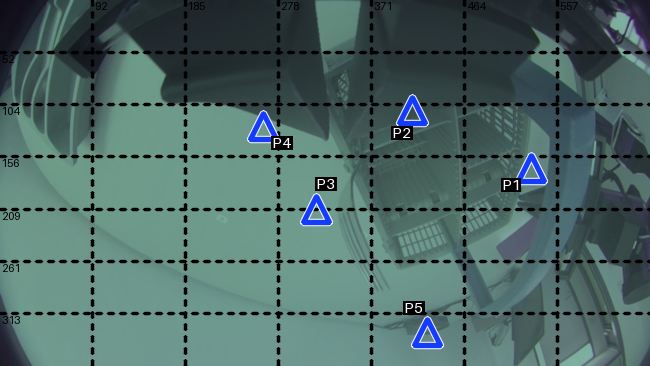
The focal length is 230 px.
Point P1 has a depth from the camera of 32.3cm.
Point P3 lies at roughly 33.8cm from the camera.
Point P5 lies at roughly 89.1cm from the camera.
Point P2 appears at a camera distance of 6.2cm.
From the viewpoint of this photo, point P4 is 24.2cm away.
